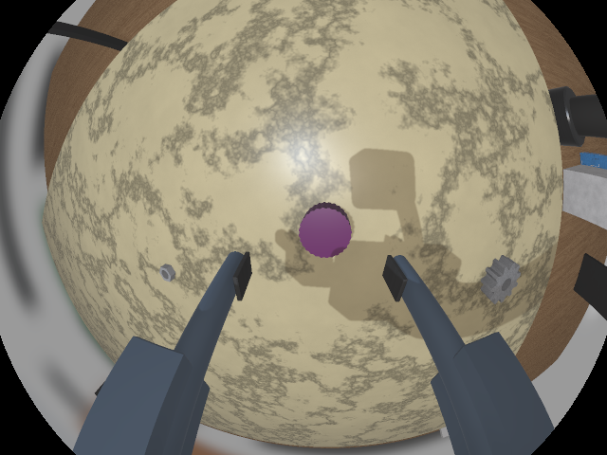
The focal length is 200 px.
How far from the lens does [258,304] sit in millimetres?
203

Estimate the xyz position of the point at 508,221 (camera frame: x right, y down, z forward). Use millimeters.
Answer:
(220, -7, 134)

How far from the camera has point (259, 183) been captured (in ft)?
0.536

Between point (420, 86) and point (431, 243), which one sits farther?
point (431, 243)

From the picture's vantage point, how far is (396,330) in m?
0.190

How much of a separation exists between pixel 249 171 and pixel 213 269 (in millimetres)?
113

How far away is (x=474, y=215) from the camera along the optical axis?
0.141 metres

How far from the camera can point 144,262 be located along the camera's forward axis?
0.219 m

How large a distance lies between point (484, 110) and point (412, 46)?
0.089 m

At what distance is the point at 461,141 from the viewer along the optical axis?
125 millimetres

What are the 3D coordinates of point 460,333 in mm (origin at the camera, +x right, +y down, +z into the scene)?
(209, 141, 182)

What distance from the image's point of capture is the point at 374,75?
12.2 centimetres

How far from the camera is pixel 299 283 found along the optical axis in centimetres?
18.7

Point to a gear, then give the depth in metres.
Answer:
(498, 278), 0.132 metres

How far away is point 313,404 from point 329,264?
31.0 centimetres

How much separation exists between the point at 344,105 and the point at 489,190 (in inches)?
6.23

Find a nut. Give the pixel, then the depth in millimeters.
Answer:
(169, 270), 203 millimeters

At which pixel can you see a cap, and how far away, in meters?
[325, 230], 0.143 meters

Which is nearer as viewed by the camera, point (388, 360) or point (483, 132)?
point (483, 132)
